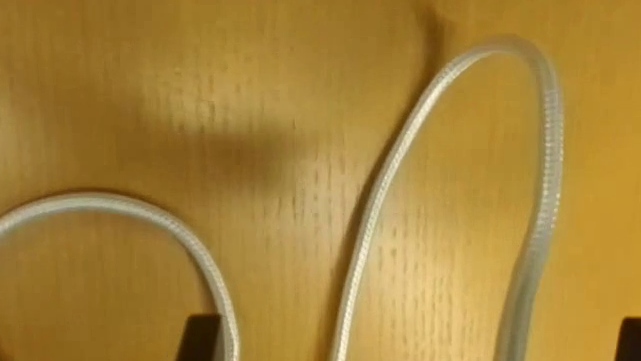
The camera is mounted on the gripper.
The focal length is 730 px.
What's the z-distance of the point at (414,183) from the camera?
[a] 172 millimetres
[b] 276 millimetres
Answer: b
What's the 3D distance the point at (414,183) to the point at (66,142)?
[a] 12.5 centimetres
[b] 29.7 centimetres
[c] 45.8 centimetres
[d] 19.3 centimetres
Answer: a
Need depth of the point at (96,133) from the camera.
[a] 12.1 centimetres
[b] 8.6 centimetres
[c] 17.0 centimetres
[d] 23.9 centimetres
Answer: d
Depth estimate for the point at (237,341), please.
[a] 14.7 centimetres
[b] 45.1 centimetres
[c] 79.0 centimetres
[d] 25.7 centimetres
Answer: d
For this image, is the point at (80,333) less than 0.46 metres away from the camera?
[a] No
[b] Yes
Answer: b
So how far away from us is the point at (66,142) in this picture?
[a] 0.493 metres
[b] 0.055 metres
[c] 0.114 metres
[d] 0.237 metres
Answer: d
